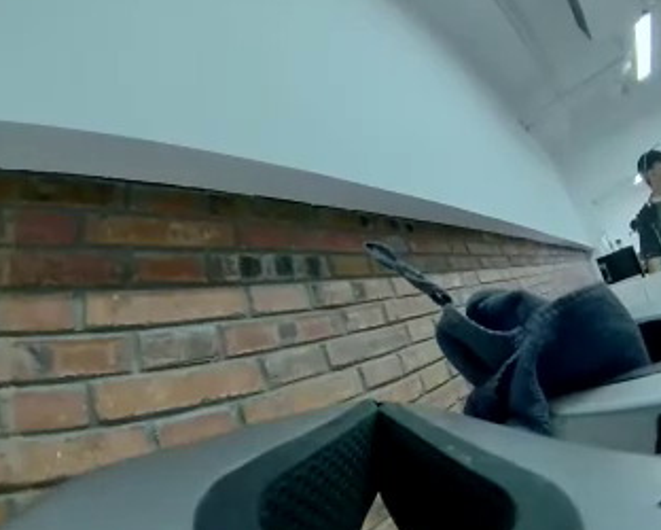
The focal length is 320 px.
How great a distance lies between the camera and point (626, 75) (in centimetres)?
226.4

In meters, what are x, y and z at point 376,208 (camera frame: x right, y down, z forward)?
(0.103, -0.128, 0.715)

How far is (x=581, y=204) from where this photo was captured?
353.7 centimetres

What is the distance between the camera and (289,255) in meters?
0.608

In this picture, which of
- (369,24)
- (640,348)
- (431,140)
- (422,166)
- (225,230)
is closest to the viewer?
(640,348)

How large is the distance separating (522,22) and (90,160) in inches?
115.74

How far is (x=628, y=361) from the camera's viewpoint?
10.2cm

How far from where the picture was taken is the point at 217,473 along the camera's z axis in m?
0.069

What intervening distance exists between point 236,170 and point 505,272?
1227mm

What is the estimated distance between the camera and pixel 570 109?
307.0 cm

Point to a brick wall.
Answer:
[45,348]

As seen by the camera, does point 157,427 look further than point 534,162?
No

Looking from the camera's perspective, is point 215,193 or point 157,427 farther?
point 215,193

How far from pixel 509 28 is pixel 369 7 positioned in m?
1.696

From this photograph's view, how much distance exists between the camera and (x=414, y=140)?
0.809 metres

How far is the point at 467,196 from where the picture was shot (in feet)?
2.977

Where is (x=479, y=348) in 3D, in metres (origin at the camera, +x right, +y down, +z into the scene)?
(0.068, 0.039, 0.135)

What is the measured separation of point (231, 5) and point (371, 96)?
394 mm
